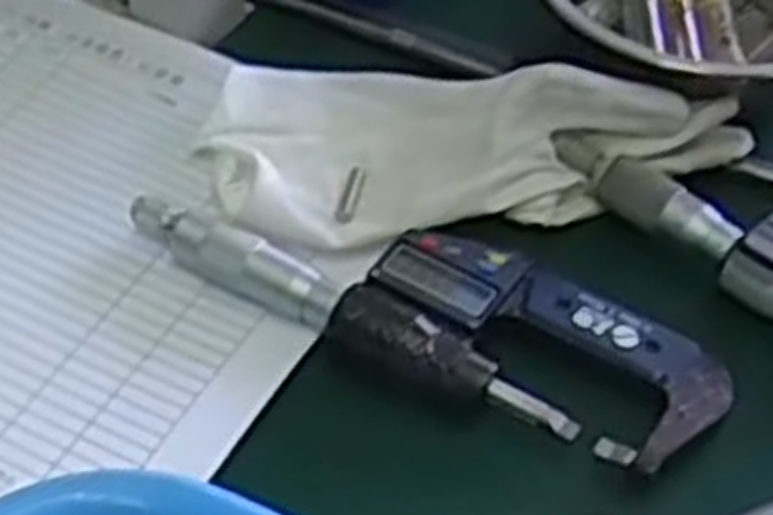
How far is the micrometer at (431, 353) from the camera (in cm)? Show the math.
Edges: (132, 202), (721, 419)
Real size ≈ 19.3 cm
Size in the image = sqrt((721 - 132)^2 + (419 - 202)^2) = 628 px
Focal length ≈ 1390 px
Distance = focal length * real size / size in the image = 1390 * 19.3 / 628 = 42.7 cm
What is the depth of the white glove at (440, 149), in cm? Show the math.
Edges: (196, 146), (754, 146)
Real size ≈ 18.2 cm
Size in the image = 754 - 196 = 558 px
Distance = focal length * real size / size in the image = 1390 * 18.2 / 558 = 45.3 cm
